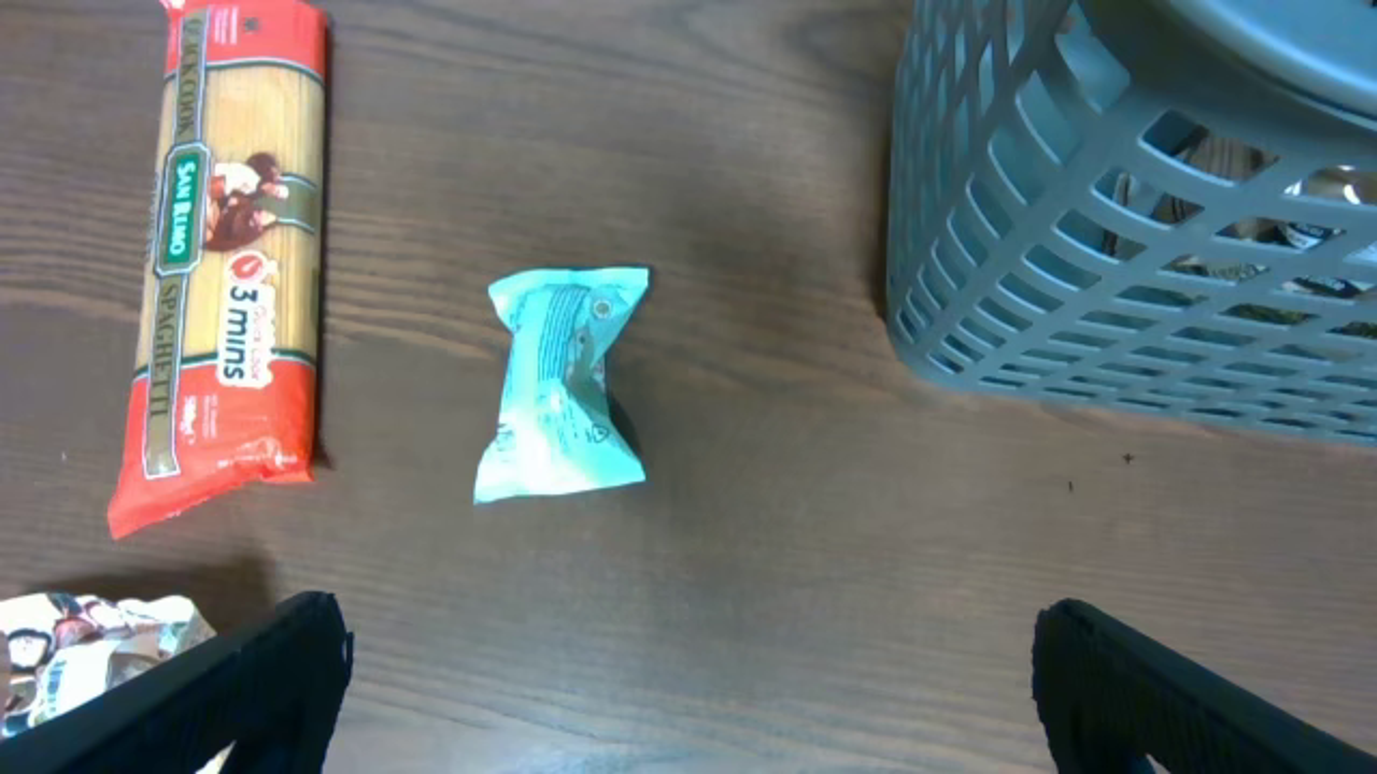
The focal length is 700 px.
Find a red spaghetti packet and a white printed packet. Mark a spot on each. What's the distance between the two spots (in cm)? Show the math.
Red spaghetti packet: pixel (222, 396), depth ≈ 33.0 cm
White printed packet: pixel (556, 452), depth ≈ 32.4 cm
Difference across the image ≈ 16.3 cm
Depth difference = 33.0 − 32.4 = 0.6 cm
Total distance = √(difference across the image² + depth difference²) = √(16.3² + 0.6²) = 16.3 cm
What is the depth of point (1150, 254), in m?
0.198
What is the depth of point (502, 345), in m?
0.381
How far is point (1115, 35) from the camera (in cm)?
14.6
